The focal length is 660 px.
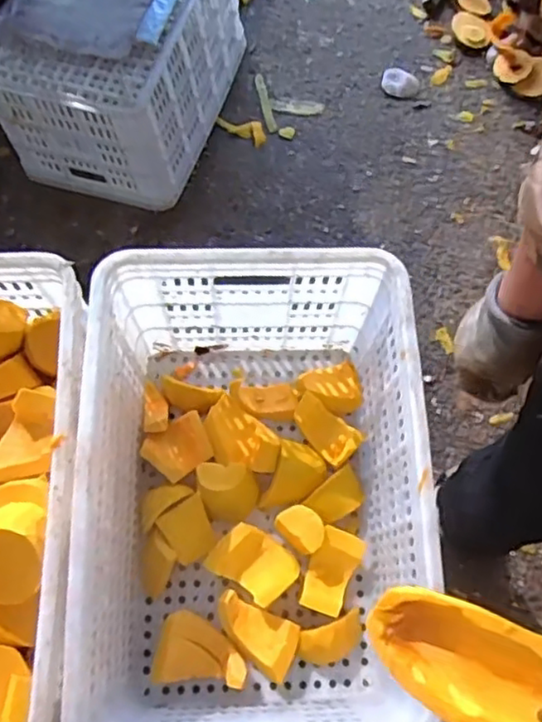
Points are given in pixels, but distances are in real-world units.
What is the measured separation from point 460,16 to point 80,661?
5.350ft

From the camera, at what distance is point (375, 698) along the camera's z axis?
798mm

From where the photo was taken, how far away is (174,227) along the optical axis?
138.7cm

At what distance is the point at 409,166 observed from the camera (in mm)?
1475

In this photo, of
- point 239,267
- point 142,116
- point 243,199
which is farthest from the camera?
point 243,199

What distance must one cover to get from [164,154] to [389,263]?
70.0cm

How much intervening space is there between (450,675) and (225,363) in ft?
1.860

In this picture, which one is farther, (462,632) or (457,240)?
(457,240)

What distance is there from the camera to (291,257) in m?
0.752

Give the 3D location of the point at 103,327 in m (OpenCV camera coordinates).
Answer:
(-0.183, -0.037, 0.724)

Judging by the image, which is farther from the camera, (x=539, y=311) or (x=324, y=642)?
(x=324, y=642)

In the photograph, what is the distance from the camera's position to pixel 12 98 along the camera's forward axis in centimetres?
120.1

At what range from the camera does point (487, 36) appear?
1584mm

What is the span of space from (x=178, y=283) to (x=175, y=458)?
0.837 feet

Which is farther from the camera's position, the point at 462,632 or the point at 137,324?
the point at 137,324

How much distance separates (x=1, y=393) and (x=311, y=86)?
106.4 cm

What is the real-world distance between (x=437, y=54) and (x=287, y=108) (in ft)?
1.318

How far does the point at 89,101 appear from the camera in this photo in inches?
45.36

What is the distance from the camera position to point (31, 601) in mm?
661

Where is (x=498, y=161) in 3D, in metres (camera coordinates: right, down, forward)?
(0.511, -0.450, 1.480)

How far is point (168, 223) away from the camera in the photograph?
1389 mm

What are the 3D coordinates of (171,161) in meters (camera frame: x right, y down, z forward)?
(-0.200, -0.400, 1.327)

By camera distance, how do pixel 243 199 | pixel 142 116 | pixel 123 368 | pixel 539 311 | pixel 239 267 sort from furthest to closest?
pixel 243 199 → pixel 142 116 → pixel 123 368 → pixel 239 267 → pixel 539 311
